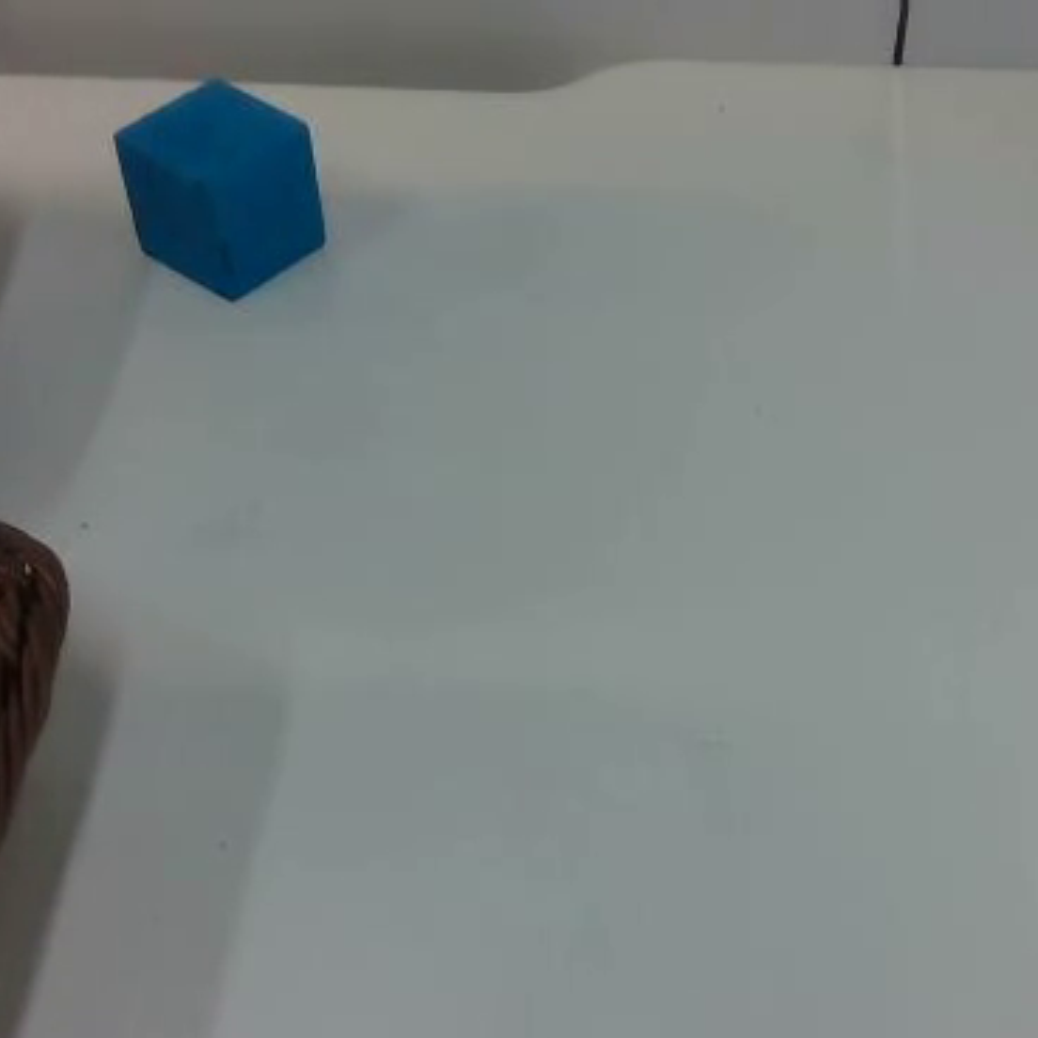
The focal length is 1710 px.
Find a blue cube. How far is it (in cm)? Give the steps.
Location: (215, 167)
Endpoints: (139, 236), (312, 140)
Size in the image = √((312 − 139)² + (236 − 140)²) = 198 px
Actual size ≈ 7.4 cm
Distance = focal length × actual size ÷ size in the image = 1710 × 7.4 ÷ 198 = 63.9 cm
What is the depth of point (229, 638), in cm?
52.1
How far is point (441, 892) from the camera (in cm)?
46.1
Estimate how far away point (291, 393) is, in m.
0.59
